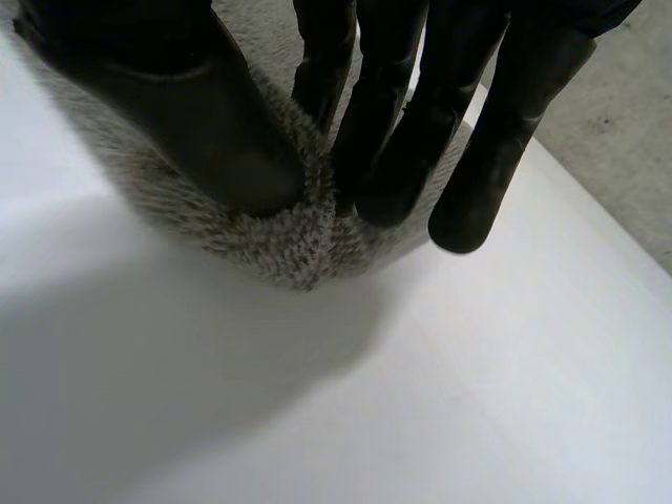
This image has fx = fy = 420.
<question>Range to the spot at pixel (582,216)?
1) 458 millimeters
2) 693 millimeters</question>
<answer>1</answer>
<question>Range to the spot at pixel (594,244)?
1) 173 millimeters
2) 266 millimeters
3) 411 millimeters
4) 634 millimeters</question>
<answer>3</answer>
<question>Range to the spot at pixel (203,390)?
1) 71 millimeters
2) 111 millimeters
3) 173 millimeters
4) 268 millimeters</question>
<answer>2</answer>
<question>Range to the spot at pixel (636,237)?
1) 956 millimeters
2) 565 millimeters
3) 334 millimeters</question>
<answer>2</answer>
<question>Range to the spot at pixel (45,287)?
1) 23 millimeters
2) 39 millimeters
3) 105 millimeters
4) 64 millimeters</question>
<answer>3</answer>
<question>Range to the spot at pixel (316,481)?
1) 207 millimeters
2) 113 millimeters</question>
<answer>2</answer>
